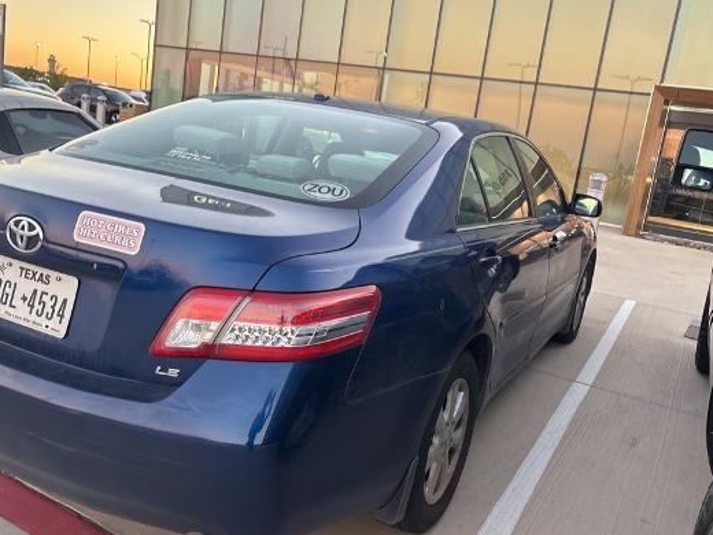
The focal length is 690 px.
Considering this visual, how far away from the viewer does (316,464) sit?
1859 mm

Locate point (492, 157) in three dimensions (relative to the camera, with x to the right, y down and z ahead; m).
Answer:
(0.64, -0.52, 3.21)

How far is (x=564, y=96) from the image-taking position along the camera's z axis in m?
15.9

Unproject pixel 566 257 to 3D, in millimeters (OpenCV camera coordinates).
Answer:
(1291, -63, 4191)

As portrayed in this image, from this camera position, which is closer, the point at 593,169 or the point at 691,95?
the point at 691,95

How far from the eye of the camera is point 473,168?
9.45 ft

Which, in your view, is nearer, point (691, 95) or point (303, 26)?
point (691, 95)

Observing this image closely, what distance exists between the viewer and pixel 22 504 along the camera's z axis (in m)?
2.66

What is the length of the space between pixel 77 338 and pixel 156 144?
101 cm

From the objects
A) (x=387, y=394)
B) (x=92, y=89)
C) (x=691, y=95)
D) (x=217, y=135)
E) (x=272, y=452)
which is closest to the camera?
(x=272, y=452)

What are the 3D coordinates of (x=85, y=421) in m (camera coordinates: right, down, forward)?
(-0.70, 0.40, 1.81)

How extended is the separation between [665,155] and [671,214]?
4.19 ft

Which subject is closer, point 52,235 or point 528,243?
point 52,235

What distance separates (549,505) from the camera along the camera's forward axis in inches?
118

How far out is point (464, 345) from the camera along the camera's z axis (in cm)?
248

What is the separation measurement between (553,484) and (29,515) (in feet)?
7.19

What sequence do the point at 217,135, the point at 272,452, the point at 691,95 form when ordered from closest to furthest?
the point at 272,452 → the point at 217,135 → the point at 691,95

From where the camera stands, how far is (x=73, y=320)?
1896 mm

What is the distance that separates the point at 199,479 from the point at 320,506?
14.5 inches

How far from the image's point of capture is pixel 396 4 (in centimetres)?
1791

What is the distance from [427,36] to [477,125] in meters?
15.4

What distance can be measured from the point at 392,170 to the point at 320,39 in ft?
58.4

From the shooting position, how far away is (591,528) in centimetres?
283
